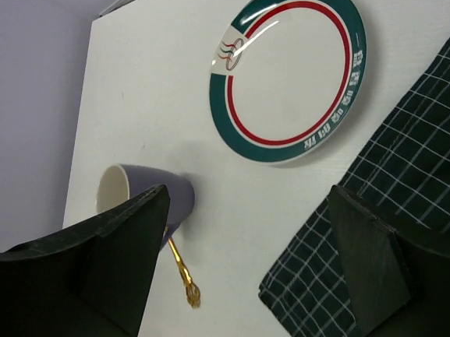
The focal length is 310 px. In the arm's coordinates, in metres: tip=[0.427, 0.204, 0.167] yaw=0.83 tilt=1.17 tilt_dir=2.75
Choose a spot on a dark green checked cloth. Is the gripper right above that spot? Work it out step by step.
Dark green checked cloth: at (426, 167)
Going straight down, the gripper lands at: (363, 198)
Gap right in the image ≈ 0.053 m
Gap up in the image ≈ 0.022 m
Image right, in the arm's axes = (cos(yaw), sin(yaw)) = (cos(0.83), sin(0.83)) = (0.675, 0.738)
Image up, in the arm's axes = (-sin(yaw), cos(yaw)) = (-0.738, 0.675)
Move = gap right * image right + gap up * image up = 0.053 * (0.675, 0.738) + 0.022 * (-0.738, 0.675) = (0.020, 0.054) m
New position = tip + move = (0.427, 0.204) + (0.020, 0.054) = (0.447, 0.258) m
Length of the move = sqrt(0.020^2 + 0.054^2) = 0.058 m
Lined up (within 0.02 m)? 0.058 >= 0.02, so no
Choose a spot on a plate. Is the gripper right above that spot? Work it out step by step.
Plate: at (288, 64)
Going straight down, the gripper lands at: (363, 198)
Gap right in the image ≈ -0.070 m
Gap up in the image ≈ 0.150 m
Image right, in the arm's axes = (cos(yaw), sin(yaw)) = (cos(0.83), sin(0.83)) = (0.675, 0.738)
Image up, in the arm's axes = (-sin(yaw), cos(yaw)) = (-0.738, 0.675)
Move = gap right * image right + gap up * image up = -0.070 * (0.675, 0.738) + 0.150 * (-0.738, 0.675) = (-0.158, 0.050) m
New position = tip + move = (0.427, 0.204) + (-0.158, 0.050) = (0.269, 0.254) m
Length of the move = sqrt((-0.158)^2 + 0.050^2) = 0.166 m
Lined up (within 0.02 m)? 0.166 >= 0.02, so no
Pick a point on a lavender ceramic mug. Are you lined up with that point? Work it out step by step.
Lavender ceramic mug: at (115, 193)
Going straight down, the gripper lands at: (363, 198)
Gap right in the image ≈ -0.276 m
Gap up in the image ≈ 0.009 m
Image right, in the arm's axes = (cos(yaw), sin(yaw)) = (cos(0.83), sin(0.83)) = (0.675, 0.738)
Image up, in the arm's axes = (-sin(yaw), cos(yaw)) = (-0.738, 0.675)
Move = gap right * image right + gap up * image up = -0.276 * (0.675, 0.738) + 0.009 * (-0.738, 0.675) = (-0.193, -0.198) m
New position = tip + move = (0.427, 0.204) + (-0.193, -0.198) = (0.234, 0.006) m
Length of the move = sqrt((-0.193)^2 + (-0.198)^2) = 0.277 m
Lined up (within 0.02 m)? 0.277 >= 0.02, so no
